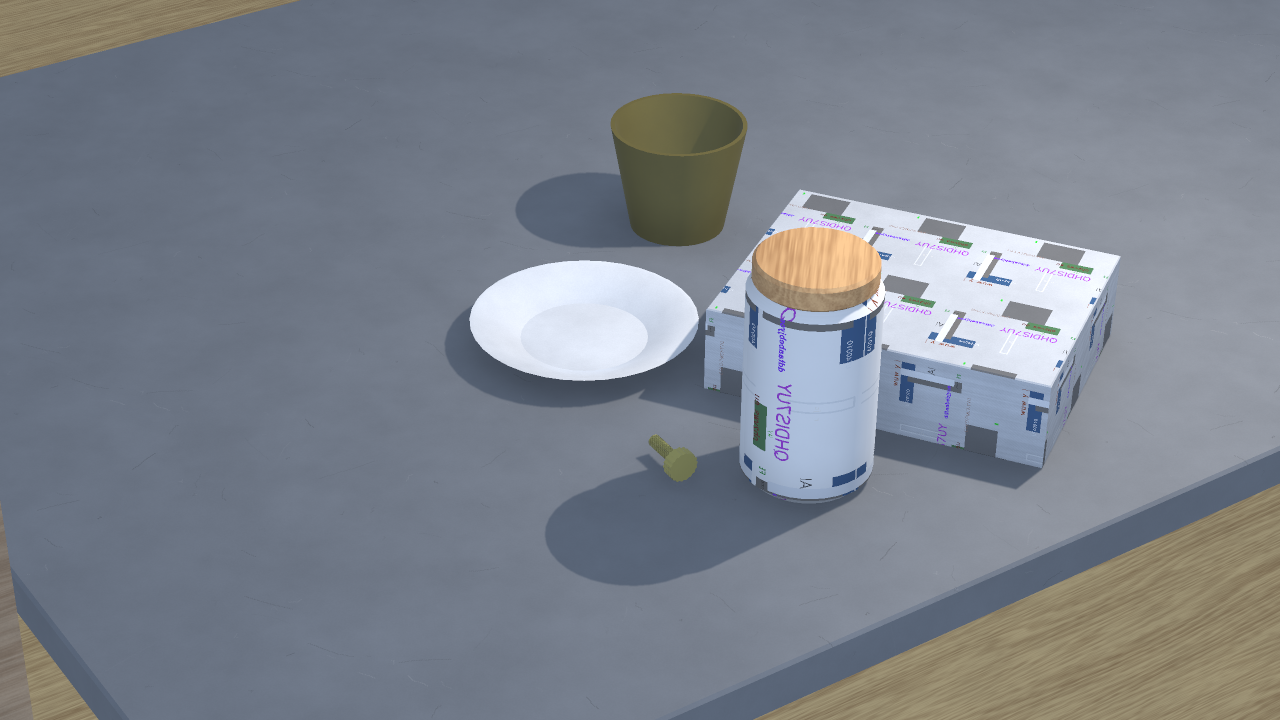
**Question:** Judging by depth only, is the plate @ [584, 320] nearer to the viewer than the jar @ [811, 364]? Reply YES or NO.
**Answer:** NO

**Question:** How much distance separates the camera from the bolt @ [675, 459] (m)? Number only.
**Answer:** 1.49

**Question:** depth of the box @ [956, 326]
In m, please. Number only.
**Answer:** 1.54

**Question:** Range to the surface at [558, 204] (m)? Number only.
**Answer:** 1.78

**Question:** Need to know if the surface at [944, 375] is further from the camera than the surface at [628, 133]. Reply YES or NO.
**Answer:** NO

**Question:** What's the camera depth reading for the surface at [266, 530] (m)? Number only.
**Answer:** 1.46

